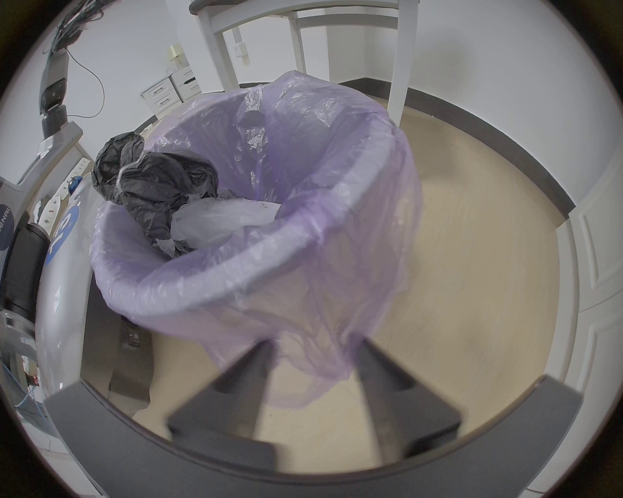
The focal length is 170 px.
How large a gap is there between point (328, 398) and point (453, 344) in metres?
0.222

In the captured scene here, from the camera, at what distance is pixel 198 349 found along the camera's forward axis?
24.6cm

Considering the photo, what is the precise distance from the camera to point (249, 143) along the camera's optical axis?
143mm

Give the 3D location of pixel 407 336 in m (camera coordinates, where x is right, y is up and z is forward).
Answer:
(0.152, -0.137, 0.225)

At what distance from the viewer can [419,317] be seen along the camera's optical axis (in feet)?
0.768

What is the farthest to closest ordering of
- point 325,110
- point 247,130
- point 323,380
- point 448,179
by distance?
point 448,179 > point 323,380 > point 247,130 > point 325,110

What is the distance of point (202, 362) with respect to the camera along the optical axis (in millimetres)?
236

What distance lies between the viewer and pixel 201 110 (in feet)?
0.433

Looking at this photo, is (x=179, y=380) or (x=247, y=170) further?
(x=179, y=380)

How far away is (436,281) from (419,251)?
0.064 m

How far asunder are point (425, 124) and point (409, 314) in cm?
73.2

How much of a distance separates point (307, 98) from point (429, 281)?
313 millimetres

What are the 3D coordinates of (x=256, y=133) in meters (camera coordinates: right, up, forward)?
(-0.051, 0.107, 0.133)

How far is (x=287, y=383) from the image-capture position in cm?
21.6

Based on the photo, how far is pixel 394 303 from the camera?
25.0 cm

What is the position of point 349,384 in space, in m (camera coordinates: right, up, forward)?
(0.057, -0.202, 0.207)

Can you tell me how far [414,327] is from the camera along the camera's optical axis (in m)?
0.229

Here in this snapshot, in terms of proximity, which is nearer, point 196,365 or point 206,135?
point 206,135

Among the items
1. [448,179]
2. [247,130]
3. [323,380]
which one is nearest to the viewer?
[247,130]

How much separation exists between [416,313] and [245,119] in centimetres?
34.3

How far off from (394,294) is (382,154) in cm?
25.0

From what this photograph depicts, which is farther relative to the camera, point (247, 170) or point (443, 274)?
point (443, 274)

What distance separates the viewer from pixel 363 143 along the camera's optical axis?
0.064m
